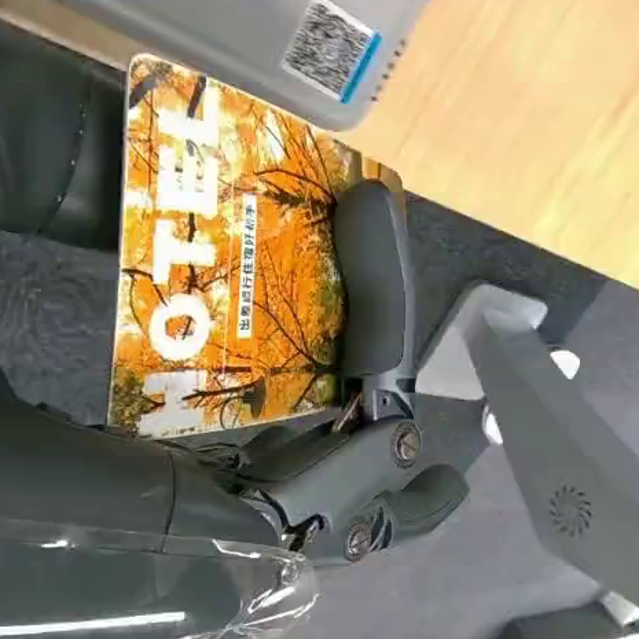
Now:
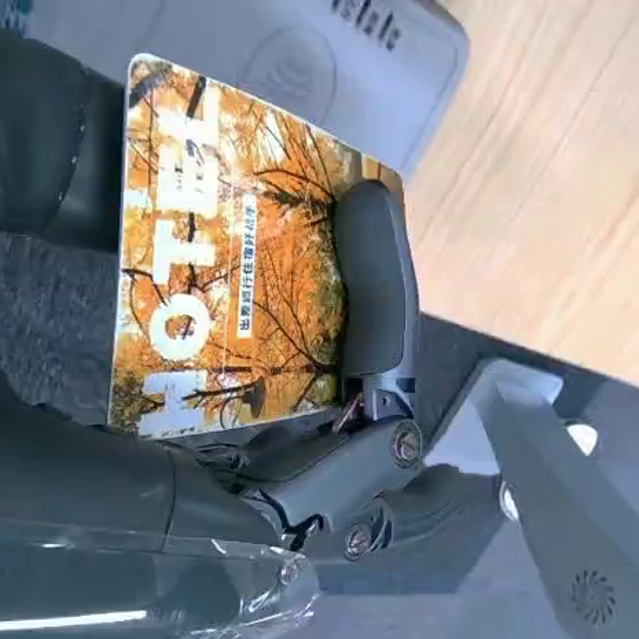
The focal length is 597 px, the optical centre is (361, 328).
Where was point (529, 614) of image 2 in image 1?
[509, 532]
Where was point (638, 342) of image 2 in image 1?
[635, 239]
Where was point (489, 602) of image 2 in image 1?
[471, 521]
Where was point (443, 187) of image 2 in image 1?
[445, 55]
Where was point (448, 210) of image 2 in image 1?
[450, 83]
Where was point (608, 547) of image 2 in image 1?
[587, 464]
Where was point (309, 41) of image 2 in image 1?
out of view
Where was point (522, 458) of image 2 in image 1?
[507, 381]
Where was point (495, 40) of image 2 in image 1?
out of view
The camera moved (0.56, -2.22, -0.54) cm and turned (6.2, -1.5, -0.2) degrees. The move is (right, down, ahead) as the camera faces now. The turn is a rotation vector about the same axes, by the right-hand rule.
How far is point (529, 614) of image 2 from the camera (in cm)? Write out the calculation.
Match in image 1: (509, 532)
Lens distortion: small
Without the rotation = (509, 532) rotated by (-6.2, 1.5, 0.2) degrees = (532, 610)
Shift in y = 610 - 614 = -4 px, too small to triangulate
Depth by eye: about 218.7 cm
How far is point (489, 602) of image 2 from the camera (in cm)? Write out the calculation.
Match in image 1: (471, 521)
Lens distortion: small
Without the rotation = (471, 521) rotated by (-6.2, 1.5, 0.2) degrees = (491, 597)
Shift in y = 597 - 602 = -5 px, too small to triangulate
Depth by eye: about 201.7 cm
